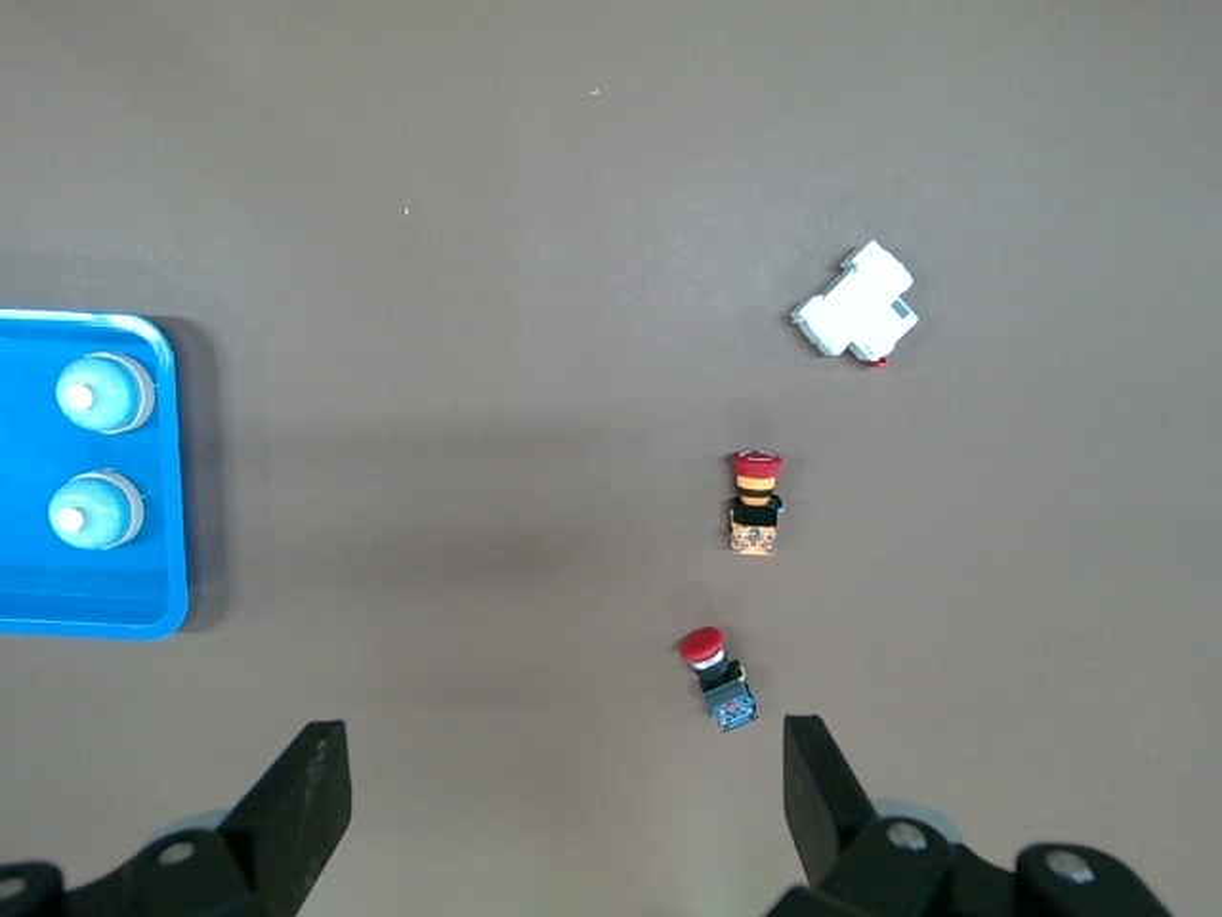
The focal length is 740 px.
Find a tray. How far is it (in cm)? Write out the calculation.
Pixel: (62, 591)
Edge pixels: (94, 314), (94, 637)
Size in the image = 637 - 314 = 323 px
Real size ≈ 26.2 cm
Depth = focal length * real size / size in the image = 740 * 26.2 / 323 = 60.0 cm
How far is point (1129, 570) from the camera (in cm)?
58.9
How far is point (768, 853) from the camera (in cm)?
64.5
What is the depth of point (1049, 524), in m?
0.586
